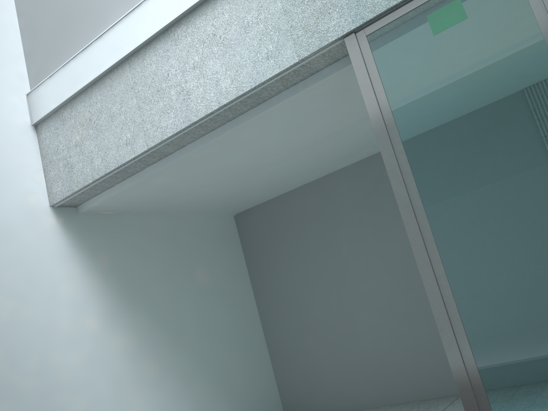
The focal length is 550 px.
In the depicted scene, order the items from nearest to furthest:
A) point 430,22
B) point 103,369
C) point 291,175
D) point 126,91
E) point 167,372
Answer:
1. point 430,22
2. point 126,91
3. point 103,369
4. point 167,372
5. point 291,175

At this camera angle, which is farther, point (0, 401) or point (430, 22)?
point (0, 401)

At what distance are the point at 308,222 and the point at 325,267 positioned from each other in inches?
17.0

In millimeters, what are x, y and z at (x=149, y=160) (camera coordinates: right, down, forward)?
(-793, -283, 3509)

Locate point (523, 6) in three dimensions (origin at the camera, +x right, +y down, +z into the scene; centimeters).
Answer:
(98, -78, 214)

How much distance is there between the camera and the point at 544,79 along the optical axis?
209 centimetres

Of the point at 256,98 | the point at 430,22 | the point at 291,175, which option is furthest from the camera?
the point at 291,175

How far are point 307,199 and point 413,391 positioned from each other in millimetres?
1838

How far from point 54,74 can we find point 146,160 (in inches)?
40.1

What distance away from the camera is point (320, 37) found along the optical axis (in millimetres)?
2639

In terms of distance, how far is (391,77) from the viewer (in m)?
2.45

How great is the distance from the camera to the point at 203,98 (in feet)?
10.1

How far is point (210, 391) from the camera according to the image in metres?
4.49

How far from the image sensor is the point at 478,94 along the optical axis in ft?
7.33

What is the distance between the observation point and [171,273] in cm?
458

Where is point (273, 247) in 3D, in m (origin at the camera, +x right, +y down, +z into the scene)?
(0.00, 0.40, 5.22)

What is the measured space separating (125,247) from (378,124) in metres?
2.53

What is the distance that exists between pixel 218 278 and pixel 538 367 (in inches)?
130

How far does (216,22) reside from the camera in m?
3.02

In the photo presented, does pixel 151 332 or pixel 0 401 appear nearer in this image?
pixel 0 401

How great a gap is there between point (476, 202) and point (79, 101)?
2684mm

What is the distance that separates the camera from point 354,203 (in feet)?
15.6
